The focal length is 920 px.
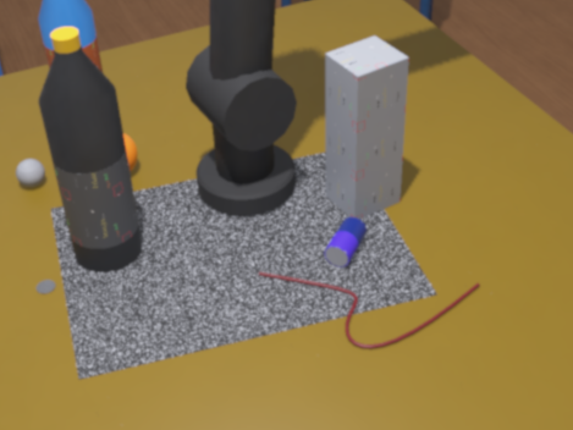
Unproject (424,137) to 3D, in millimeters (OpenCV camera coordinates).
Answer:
(201, -113, 1353)

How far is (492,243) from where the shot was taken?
1.17m

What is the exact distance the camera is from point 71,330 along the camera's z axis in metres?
1.07

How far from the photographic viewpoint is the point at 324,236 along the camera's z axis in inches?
46.74

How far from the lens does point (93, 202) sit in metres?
1.07

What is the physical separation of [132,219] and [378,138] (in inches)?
12.60

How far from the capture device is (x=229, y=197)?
1.20 meters

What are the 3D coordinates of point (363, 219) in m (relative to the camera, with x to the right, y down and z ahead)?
(0.101, 0.006, 1.212)

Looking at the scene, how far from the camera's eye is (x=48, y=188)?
4.218 ft

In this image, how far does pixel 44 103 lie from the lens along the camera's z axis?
3.310 feet

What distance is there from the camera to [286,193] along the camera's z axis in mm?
1232
